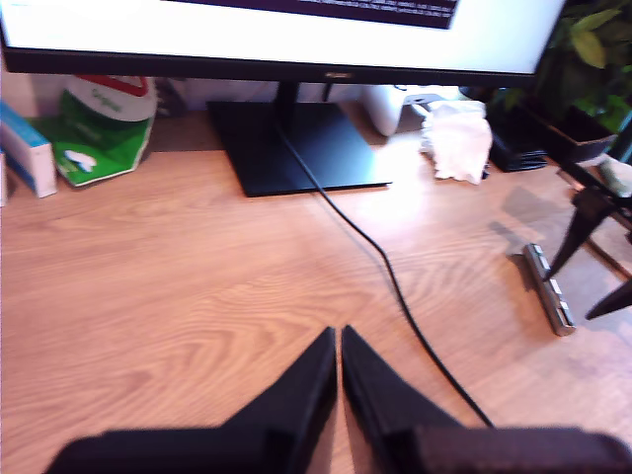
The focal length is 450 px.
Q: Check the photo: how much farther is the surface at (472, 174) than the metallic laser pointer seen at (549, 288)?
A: ~14 cm
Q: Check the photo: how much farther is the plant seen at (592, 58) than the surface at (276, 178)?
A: ~8 cm
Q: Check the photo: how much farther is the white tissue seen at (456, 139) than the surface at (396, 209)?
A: ~8 cm
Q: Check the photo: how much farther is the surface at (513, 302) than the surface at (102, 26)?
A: ~10 cm
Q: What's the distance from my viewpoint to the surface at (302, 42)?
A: ~41 cm
